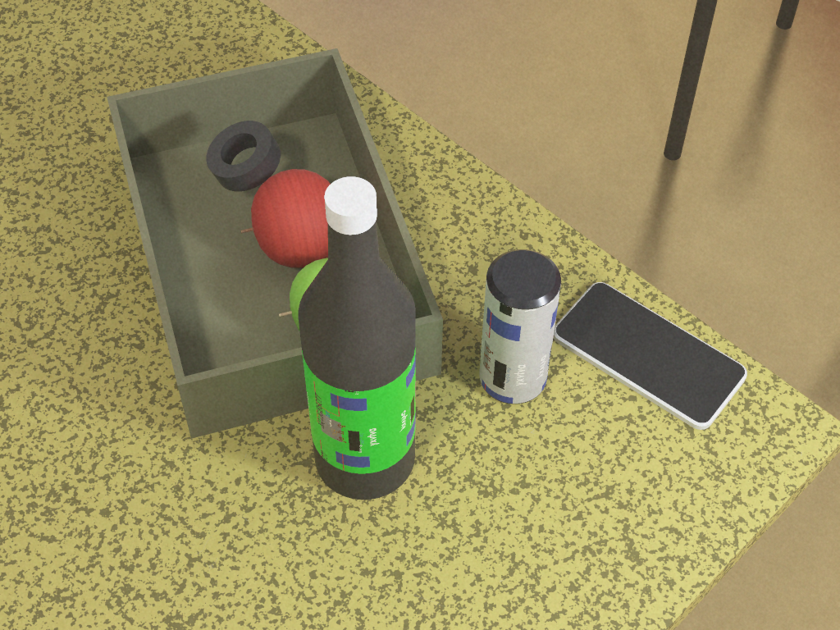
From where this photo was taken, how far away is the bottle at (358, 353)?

about 0.867 meters

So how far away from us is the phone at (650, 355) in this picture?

about 1.087 meters

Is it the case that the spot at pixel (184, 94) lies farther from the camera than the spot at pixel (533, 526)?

yes

